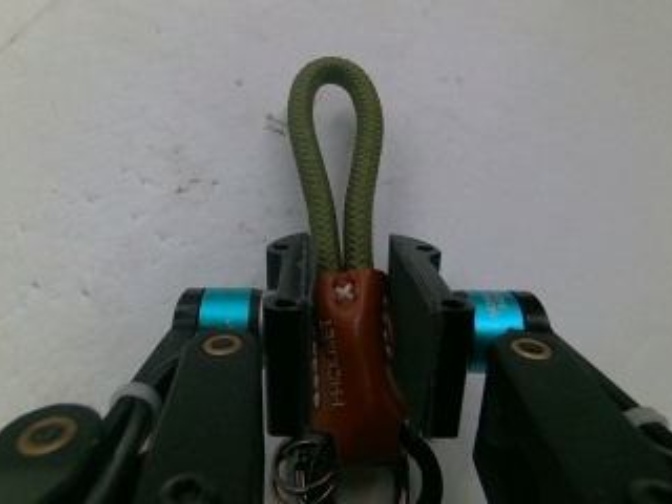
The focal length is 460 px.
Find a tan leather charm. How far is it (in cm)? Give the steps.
Pixel: (358, 414)
Opposite edges: (359, 269), (359, 463)
Apparent span = 463 - 269 = 194 px
Actual span: about 3.7 cm
Distance from the camera = focal length * actual span / apparent span = 460 * 3.7 / 194 = 8.8 cm
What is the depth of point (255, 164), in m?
0.14
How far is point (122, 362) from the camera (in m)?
0.12
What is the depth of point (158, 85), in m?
0.15
